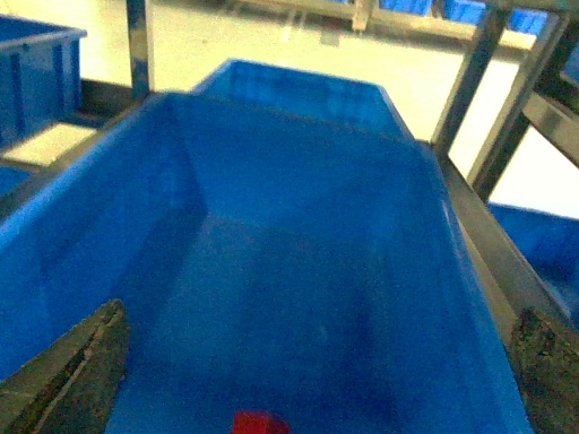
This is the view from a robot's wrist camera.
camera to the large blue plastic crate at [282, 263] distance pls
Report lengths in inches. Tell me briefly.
22.3 inches from the camera.

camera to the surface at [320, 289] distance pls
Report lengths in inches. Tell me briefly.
21.3 inches from the camera.

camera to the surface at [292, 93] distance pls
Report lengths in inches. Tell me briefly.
37.2 inches from the camera.

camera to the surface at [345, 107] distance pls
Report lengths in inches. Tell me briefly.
37.3 inches from the camera.

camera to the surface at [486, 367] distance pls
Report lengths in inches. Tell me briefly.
10.3 inches from the camera.

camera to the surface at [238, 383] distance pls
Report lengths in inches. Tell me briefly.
16.3 inches from the camera.

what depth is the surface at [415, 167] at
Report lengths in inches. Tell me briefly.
20.7 inches from the camera.

